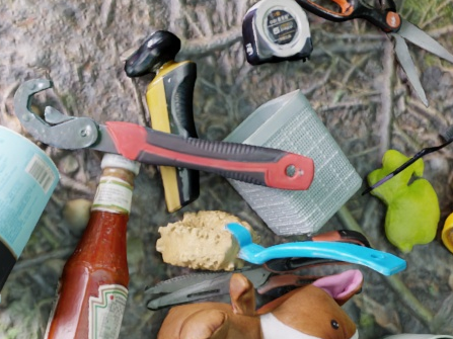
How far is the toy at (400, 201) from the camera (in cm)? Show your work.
Opposite edges: (389, 149), (422, 244)
Physical size across the line of sight ≈ 10.5 cm
Size in pixels = √((422 - 389)² + (244 - 149)²) = 101 px
Focal length ≈ 930 px
Depth = focal length × physical size / size in pixels = 930 × 10.5 / 101 = 96.7 cm
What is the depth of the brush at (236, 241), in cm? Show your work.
Opposite edges: (157, 250), (397, 256)
Physical size across the line of sight ≈ 20.4 cm
Size in pixels = √((397 - 157)² + (256 - 250)²) = 240 px
Depth = focal length × physical size / size in pixels = 930 × 20.4 / 240 = 79.0 cm
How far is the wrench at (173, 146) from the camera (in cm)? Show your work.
Opposite edges: (14, 102), (308, 189)
Physical size across the line of sight ≈ 26.8 cm
Size in pixels = √((308 - 14)² + (189 - 102)²) = 307 px
Depth = focal length × physical size / size in pixels = 930 × 26.8 / 307 = 81.2 cm
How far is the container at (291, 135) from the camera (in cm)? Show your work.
Opposite edges: (247, 116), (325, 223)
Physical size across the line of sight ≈ 12.6 cm
Size in pixels = √((325 - 247)² + (223 - 116)²) = 132 px
Depth = focal length × physical size / size in pixels = 930 × 12.6 / 132 = 88.8 cm
